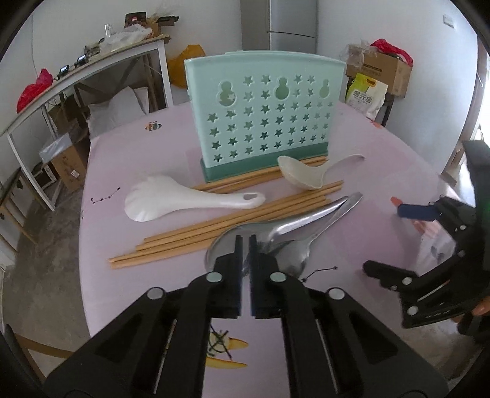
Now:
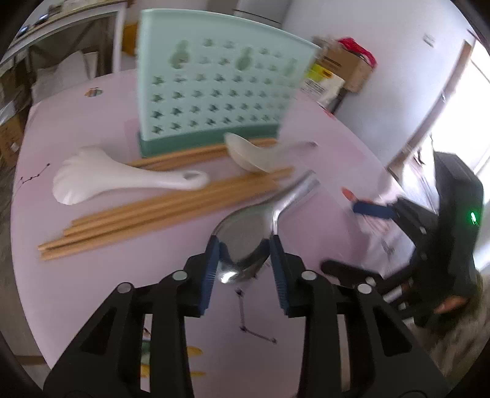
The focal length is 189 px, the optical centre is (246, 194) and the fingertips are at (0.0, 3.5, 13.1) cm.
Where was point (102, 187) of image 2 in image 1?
[171, 207]
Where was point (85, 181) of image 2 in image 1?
[155, 202]
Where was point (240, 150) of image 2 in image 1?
[291, 170]
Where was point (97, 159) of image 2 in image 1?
[164, 184]
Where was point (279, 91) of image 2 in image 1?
[320, 111]
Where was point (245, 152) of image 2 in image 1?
[296, 172]
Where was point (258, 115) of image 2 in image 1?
[305, 136]
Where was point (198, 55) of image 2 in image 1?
[242, 92]
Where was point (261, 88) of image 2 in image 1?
[303, 112]
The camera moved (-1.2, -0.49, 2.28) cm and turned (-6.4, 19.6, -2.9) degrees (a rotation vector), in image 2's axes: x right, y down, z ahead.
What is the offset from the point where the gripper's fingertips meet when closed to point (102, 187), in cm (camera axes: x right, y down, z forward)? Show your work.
In image 1: (171, 207)
Lens distortion: too large to triangulate
Depth by eye ≈ 12.8 cm
Right of the camera ≈ -12.4 cm
Down from the camera ≈ -0.7 cm
From the fingertips = (right, down, depth) - fingertips = (-12.4, -0.7, 12.8) - (0.0, 3.5, 13.1) = (-12.4, -4.2, -0.3) cm
Is that point where the fingertips would close? no
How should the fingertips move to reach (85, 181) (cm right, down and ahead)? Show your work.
In image 1: (155, 202)
Lens distortion: too large to triangulate
Depth by eye ≈ 11.9 cm
Right of the camera ≈ -14.0 cm
Down from the camera ≈ -1.2 cm
From the fingertips = (right, down, depth) - fingertips = (-14.0, -1.2, 11.9) - (0.0, 3.5, 13.1) = (-14.0, -4.7, -1.2) cm
Is that point where the fingertips would close? no
